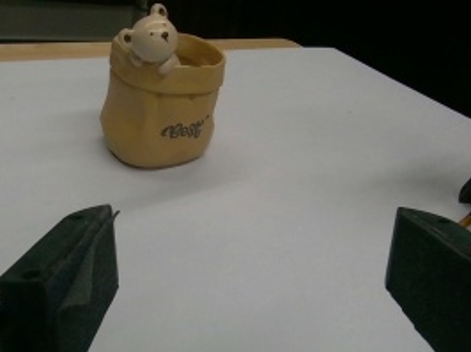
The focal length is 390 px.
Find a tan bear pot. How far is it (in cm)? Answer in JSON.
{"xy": [158, 110], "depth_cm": 25.2}
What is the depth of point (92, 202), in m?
0.243
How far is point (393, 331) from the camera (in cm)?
21.5
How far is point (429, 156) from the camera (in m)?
0.408
